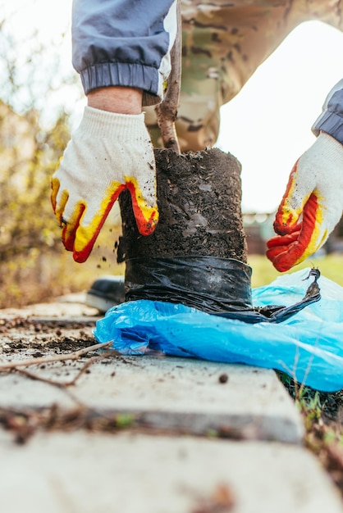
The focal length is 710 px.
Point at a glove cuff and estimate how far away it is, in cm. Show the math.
Pixel: (112, 124)
Edges: (81, 121), (146, 129)
Apparent size = sqrt((146 - 81)^2 + (129 - 121)^2) = 65 px
Actual size ≈ 8.2 cm
Distance = focal length * actual size / apparent size = 710 * 8.2 / 65 = 89.6 cm
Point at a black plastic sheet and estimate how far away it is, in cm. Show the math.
Pixel: (208, 286)
Edges: (125, 273), (316, 301)
Apparent size = sqrt((316 - 125)^2 + (301 - 273)^2) = 193 px
Actual size ≈ 26.4 cm
Distance = focal length * actual size / apparent size = 710 * 26.4 / 193 = 97.1 cm
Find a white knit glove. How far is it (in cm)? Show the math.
Pixel: (103, 177)
Edges: (74, 259), (128, 115)
Apparent size = sqrt((128 - 74)^2 + (259 - 115)^2) = 154 px
Actual size ≈ 19.7 cm
Distance = focal length * actual size / apparent size = 710 * 19.7 / 154 = 90.8 cm
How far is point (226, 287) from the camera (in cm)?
97.3
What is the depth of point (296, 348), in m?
0.823
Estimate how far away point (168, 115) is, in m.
1.050
